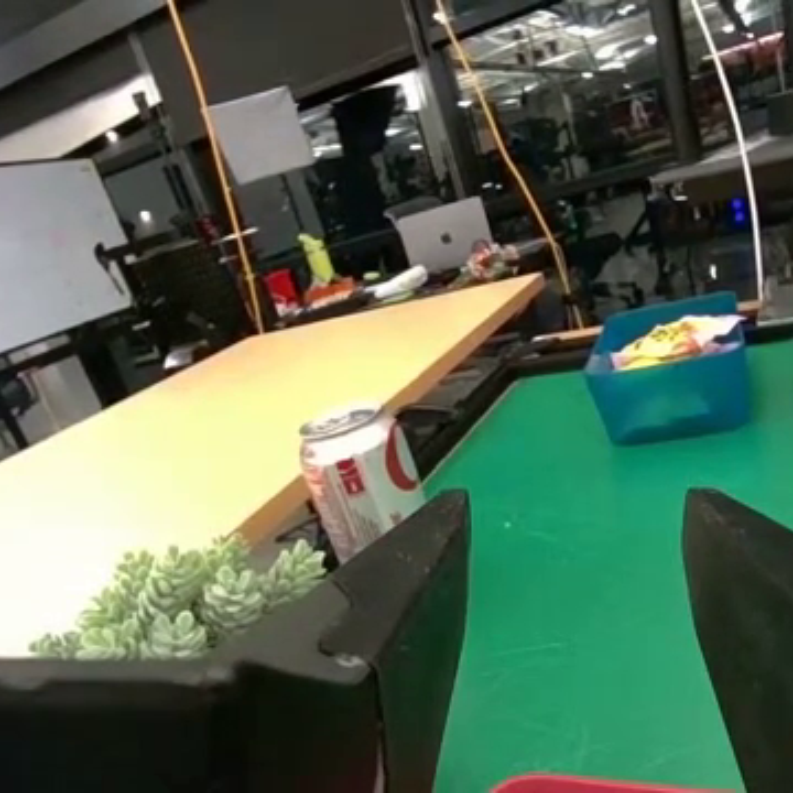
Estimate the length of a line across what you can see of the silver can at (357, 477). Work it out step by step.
Real size ≈ 6.3 cm
Edges: (313, 497), (411, 455)
Apparent size = √((411 - 313)² + (497 - 455)²) = 107 px
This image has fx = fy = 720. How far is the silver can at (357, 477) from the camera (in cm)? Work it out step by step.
Depth = focal length · real size / apparent size = 720 · 6.3 / 107 = 42.4 cm
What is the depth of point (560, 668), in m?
0.361
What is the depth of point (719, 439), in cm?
54.4
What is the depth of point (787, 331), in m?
0.706
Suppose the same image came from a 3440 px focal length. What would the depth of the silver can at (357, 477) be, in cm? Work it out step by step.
Depth = focal length · real size / apparent size = 3440 · 6.3 / 107 = 202.5 cm
